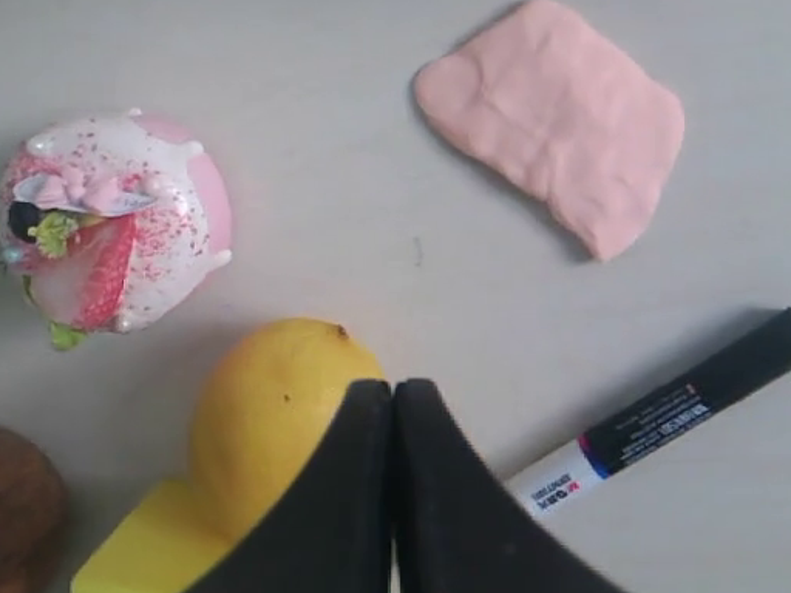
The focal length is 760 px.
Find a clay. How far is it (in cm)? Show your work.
Location: (539, 99)
Opposite edges: (469, 42), (660, 194)
Size in pixels = sqrt((660 - 469)**2 + (194 - 42)**2) = 244 px
True size ~ 7.3 cm
Depth = focal length * true size / size in pixels = 760 * 7.3 / 244 = 22.7 cm
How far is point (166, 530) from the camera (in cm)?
24.7
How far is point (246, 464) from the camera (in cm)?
21.1
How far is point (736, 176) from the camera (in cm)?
23.0
